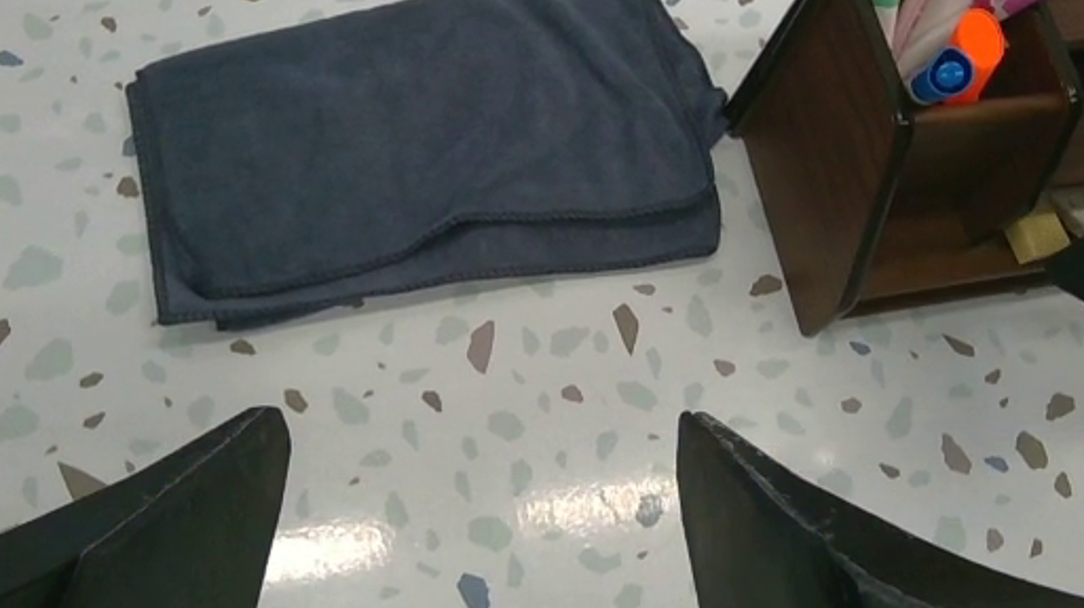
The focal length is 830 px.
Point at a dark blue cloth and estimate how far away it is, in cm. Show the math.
Location: (522, 125)
Edges: (145, 185), (724, 97)
Apparent size = √((724 - 145)² + (185 - 97)²) = 586 px
Physical size ≈ 31.2 cm
Distance from the camera = focal length · physical size / apparent size = 830 · 31.2 / 586 = 44.2 cm
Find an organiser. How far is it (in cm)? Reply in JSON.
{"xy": [837, 148], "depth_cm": 35.7}
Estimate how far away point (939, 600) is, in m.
0.07
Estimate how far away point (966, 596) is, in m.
0.07
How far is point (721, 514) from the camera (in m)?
0.12
